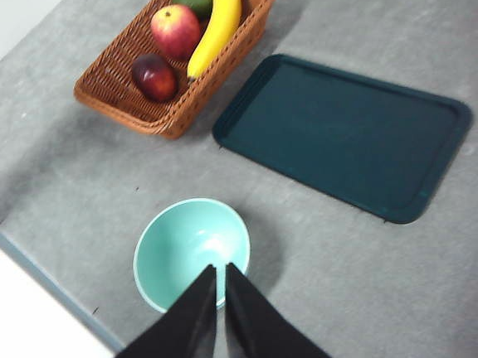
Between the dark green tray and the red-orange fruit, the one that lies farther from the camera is the red-orange fruit.
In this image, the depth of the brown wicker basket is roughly 56.4 cm.
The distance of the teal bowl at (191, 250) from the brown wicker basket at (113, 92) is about 28.7 cm.
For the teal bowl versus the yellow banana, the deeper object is the yellow banana.
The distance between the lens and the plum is 49.9 cm.
